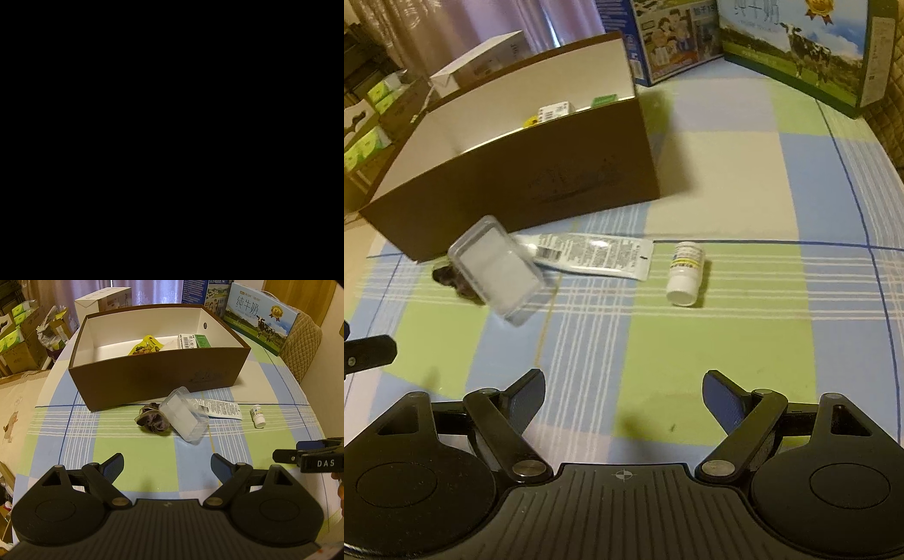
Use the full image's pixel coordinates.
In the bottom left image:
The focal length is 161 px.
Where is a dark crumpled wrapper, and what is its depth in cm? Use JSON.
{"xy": [154, 421], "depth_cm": 25.8}
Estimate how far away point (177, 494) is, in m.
0.232
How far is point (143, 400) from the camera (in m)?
0.326
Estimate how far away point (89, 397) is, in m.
0.270
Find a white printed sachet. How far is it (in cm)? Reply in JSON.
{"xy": [221, 407], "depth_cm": 32.7}
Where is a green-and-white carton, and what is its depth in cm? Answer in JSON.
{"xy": [193, 341], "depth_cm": 33.9}
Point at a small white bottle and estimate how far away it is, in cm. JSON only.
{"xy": [258, 415], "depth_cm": 30.2}
